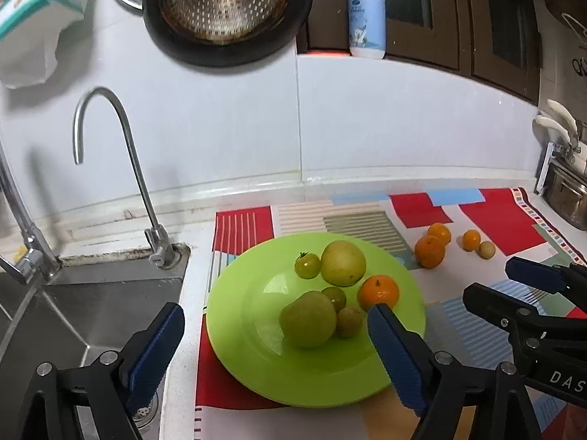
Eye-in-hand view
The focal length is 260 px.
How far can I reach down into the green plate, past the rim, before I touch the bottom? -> approx. 1.6 centimetres
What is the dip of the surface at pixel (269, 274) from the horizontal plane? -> approx. 13 deg
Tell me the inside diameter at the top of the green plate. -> approx. 20.2 centimetres
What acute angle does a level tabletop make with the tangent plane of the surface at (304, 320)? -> approx. 38 deg
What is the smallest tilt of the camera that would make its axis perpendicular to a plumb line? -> approx. 34 deg
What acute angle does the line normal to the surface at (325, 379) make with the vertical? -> approx. 20 deg
